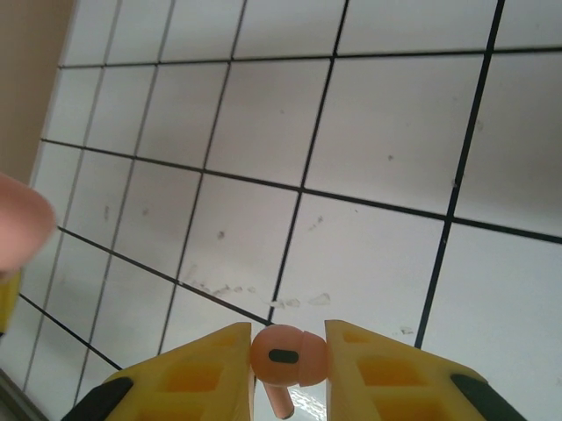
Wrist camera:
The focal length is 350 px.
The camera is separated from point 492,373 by 178 millimeters.
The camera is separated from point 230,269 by 276 millimeters.
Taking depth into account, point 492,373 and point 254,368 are 153 millimeters apart.
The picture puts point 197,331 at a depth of 285 millimeters.
